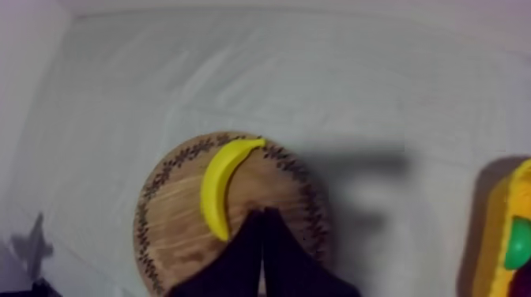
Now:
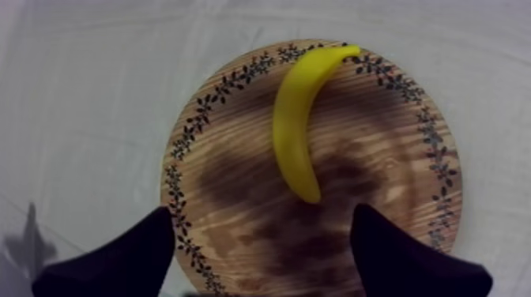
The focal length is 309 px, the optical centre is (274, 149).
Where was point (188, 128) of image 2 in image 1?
[156, 180]
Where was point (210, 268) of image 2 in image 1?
[157, 275]
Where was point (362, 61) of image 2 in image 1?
[268, 149]
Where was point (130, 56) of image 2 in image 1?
[126, 122]
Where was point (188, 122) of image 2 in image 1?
[156, 177]
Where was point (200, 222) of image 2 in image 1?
[155, 243]
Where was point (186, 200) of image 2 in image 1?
[148, 227]
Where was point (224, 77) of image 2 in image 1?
[182, 151]
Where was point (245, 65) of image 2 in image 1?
[195, 145]
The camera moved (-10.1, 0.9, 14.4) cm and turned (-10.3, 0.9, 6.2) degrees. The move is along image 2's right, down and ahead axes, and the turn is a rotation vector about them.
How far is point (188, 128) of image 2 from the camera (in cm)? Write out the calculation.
Match in image 1: (156, 180)
Lens distortion: too large to triangulate
Estimated depth ≈ 31.4 cm
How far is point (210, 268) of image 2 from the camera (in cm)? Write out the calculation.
Match in image 1: (157, 275)
Lens distortion: too large to triangulate
Estimated depth ≈ 30.4 cm
